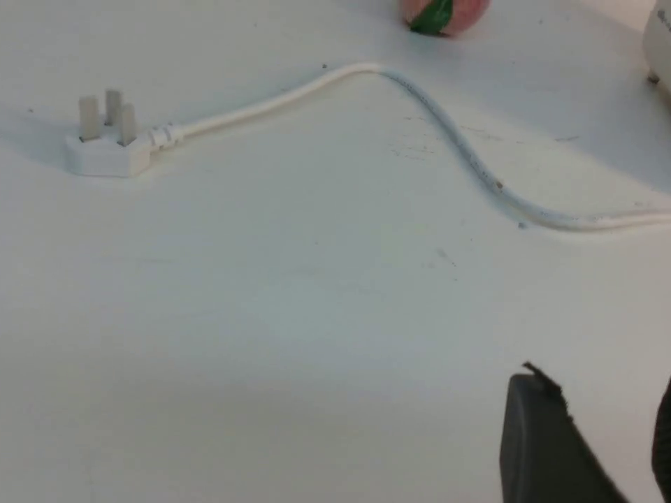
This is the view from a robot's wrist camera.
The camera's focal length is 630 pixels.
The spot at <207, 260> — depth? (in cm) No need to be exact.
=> About 28 centimeters
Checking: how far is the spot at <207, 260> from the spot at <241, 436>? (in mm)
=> About 85 millimeters
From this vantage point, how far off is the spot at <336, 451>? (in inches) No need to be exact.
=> About 9 inches
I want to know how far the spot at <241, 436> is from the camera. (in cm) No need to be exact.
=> About 22 centimeters
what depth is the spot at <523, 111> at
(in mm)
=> About 471 millimeters
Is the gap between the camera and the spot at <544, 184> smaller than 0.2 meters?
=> Nope
